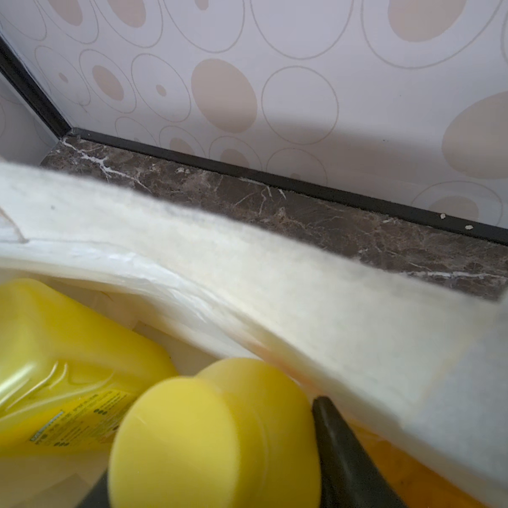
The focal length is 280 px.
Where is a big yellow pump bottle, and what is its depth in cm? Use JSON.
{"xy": [37, 373], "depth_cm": 15.2}
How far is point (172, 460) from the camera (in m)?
0.05
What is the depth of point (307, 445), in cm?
7.1
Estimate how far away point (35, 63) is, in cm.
51.9
